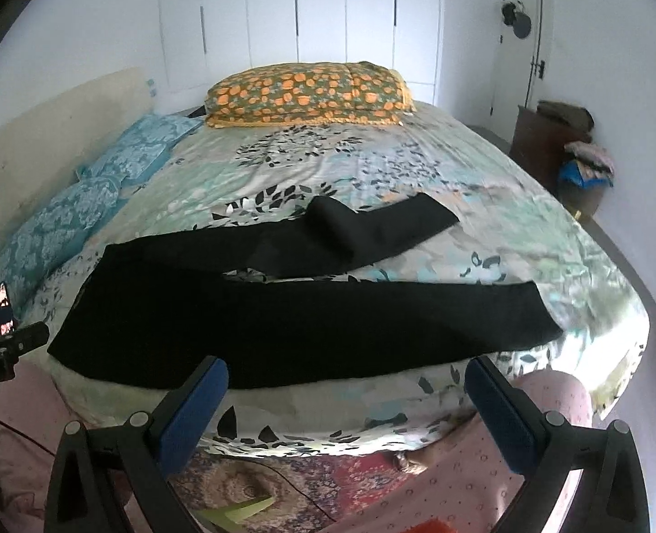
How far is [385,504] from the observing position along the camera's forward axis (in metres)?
0.183

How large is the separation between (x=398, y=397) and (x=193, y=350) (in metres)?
0.288

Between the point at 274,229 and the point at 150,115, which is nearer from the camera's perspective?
the point at 274,229

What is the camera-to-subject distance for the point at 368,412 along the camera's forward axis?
11.87 inches

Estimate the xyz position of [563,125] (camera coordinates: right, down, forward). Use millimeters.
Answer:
(1533, -971, 1182)

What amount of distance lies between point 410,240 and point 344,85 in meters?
0.877

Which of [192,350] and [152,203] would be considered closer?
[192,350]

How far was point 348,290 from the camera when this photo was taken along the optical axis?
432 millimetres

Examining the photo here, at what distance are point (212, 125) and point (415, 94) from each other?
180.8 cm

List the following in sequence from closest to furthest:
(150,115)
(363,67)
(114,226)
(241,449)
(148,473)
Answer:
(148,473) < (241,449) < (114,226) < (363,67) < (150,115)

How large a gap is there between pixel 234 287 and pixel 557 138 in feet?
6.753

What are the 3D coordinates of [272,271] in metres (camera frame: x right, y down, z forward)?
(-0.098, 0.009, 0.488)

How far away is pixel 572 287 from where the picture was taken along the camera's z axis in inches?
15.55

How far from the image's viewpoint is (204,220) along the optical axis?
0.657 metres

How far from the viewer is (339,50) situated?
5.939 feet

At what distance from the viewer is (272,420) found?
0.302 meters

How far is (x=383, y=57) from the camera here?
1.853m

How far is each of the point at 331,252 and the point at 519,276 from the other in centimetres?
35.9

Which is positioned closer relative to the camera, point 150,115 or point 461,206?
point 461,206

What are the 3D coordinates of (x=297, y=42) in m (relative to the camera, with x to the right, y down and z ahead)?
(-0.284, -1.836, 1.743)

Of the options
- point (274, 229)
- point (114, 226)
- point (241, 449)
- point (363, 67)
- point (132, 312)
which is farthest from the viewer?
point (363, 67)

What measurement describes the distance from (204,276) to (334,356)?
0.276m

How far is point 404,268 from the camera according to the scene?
0.472 meters
